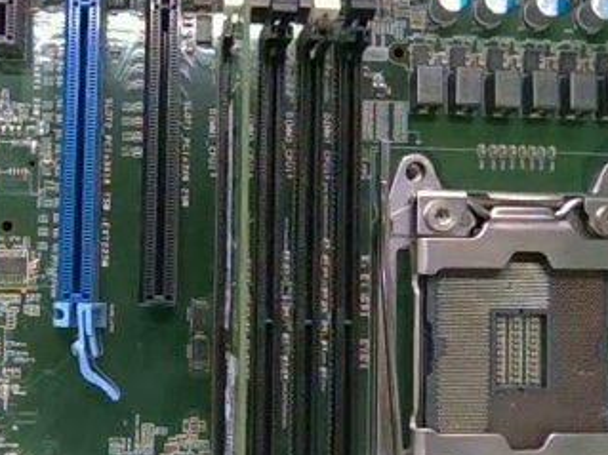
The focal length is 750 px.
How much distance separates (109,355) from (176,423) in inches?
0.99

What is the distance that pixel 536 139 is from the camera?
0.708 ft

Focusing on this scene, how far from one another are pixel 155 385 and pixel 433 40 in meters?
0.12

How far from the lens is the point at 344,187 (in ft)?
0.67

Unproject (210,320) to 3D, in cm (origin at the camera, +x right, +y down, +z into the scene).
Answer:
(-2.5, 2.5, 19.5)

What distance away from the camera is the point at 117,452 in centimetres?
18.7

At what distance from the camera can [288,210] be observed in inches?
7.95

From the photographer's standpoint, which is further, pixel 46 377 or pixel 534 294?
pixel 534 294

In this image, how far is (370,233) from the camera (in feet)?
0.67

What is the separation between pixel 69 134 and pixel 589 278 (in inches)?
5.63

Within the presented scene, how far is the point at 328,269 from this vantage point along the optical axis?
7.91 inches

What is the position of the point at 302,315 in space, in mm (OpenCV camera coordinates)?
(-1, 23, 198)

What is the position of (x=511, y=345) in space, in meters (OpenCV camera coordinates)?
(0.055, 0.032, 0.205)

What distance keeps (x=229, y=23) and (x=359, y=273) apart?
7.3 cm

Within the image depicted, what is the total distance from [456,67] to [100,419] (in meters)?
0.13

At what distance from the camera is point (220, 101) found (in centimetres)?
20.2

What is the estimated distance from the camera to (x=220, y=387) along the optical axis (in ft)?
0.63

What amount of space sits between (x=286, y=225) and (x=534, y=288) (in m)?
0.07

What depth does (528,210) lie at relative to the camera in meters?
0.21
